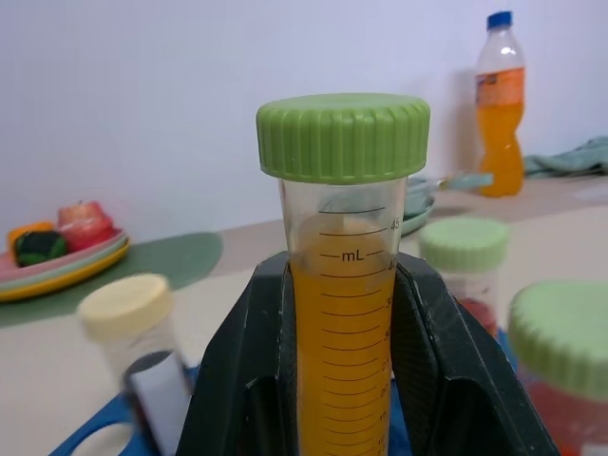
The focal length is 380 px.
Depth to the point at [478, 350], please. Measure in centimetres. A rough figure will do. 6cm
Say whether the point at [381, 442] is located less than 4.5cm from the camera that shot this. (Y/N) N
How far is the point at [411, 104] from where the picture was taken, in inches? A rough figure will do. 3in
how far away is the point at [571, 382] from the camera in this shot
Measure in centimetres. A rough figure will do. 8cm
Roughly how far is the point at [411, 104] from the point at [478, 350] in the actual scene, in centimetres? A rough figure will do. 4cm
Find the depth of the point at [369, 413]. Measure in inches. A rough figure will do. 4in
